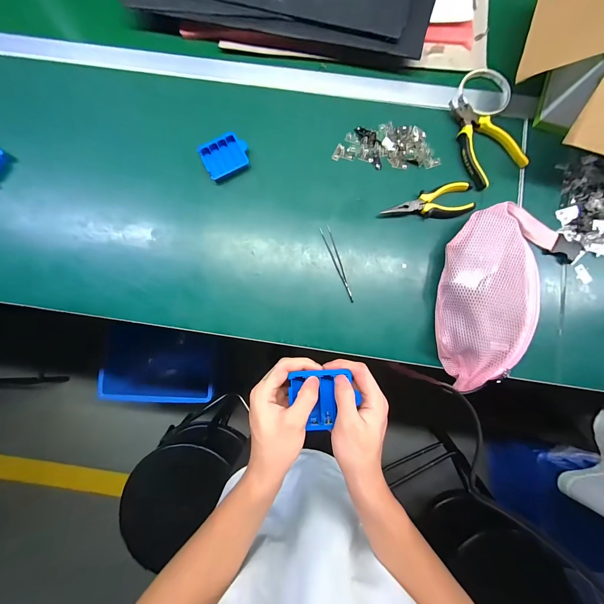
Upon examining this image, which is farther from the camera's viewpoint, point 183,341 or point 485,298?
point 183,341

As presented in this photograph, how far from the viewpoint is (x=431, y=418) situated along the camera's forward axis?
107.5 centimetres

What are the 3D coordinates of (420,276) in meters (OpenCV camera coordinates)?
(0.194, -0.042, 0.462)

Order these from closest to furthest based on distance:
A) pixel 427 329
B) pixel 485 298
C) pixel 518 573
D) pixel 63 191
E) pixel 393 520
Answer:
pixel 393 520 → pixel 485 298 → pixel 427 329 → pixel 63 191 → pixel 518 573

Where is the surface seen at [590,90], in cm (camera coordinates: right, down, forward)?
(38.7, -28.3, 37.8)

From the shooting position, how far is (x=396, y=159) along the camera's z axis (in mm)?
483

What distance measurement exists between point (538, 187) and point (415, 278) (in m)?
0.259

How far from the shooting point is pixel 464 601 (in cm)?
28.6

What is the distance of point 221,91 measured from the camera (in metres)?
0.599

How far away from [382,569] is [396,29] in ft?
2.391

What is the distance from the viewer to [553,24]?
0.401 m

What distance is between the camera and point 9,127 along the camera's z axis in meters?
0.537

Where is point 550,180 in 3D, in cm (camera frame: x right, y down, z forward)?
(41.4, -20.3, 47.0)

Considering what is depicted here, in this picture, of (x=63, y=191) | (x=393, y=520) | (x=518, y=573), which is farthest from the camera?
(x=518, y=573)

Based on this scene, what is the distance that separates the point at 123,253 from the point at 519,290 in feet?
2.019

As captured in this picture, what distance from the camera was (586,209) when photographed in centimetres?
45.7

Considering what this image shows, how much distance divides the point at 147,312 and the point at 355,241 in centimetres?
36.7

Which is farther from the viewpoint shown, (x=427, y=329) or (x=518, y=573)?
(x=518, y=573)

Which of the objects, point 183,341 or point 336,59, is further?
point 183,341

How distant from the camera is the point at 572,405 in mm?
629

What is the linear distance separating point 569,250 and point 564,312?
101 mm

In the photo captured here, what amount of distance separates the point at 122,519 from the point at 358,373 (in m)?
0.766

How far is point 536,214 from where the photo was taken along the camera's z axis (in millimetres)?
475
